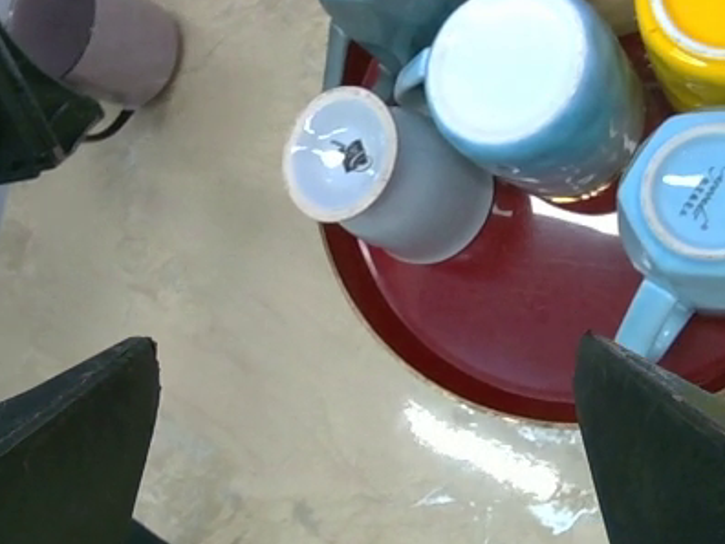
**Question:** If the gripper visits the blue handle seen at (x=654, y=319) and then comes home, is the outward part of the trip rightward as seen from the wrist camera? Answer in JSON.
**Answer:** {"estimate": "yes"}

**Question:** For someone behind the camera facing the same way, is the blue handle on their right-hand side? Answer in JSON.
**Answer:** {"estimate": "yes"}

